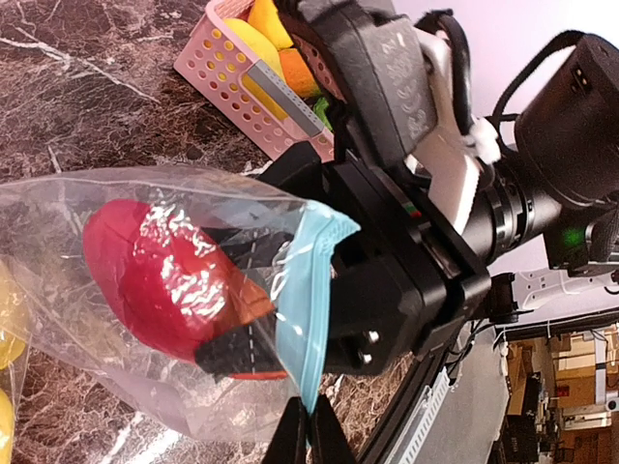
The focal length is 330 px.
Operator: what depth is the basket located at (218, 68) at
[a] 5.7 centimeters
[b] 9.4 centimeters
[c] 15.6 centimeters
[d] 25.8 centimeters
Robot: [d] 25.8 centimeters
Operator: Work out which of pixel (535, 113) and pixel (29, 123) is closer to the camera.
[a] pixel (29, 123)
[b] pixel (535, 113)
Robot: [b] pixel (535, 113)
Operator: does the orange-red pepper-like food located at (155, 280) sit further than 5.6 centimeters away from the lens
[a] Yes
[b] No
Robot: [a] Yes
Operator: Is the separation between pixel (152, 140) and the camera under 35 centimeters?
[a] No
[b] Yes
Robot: [b] Yes
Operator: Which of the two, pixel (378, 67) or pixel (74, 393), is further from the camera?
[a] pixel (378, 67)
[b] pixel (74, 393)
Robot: [b] pixel (74, 393)
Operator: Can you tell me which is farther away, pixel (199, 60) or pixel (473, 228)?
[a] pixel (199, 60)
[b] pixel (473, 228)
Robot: [a] pixel (199, 60)
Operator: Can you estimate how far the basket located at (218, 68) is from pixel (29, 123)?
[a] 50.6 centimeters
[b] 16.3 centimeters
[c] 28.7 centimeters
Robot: [b] 16.3 centimeters
